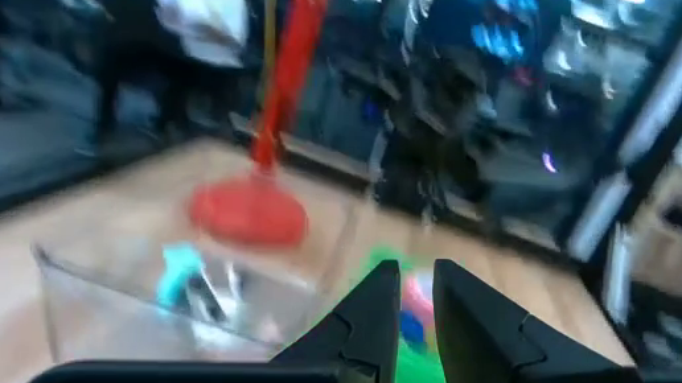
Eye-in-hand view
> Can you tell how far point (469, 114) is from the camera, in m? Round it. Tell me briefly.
0.6 m from the camera.
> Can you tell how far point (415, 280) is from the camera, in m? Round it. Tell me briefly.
0.4 m from the camera.
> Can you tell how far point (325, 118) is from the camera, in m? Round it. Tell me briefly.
3.5 m from the camera.
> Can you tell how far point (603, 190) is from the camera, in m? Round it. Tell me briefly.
0.7 m from the camera.
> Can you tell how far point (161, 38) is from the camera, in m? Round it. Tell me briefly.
2.2 m from the camera.
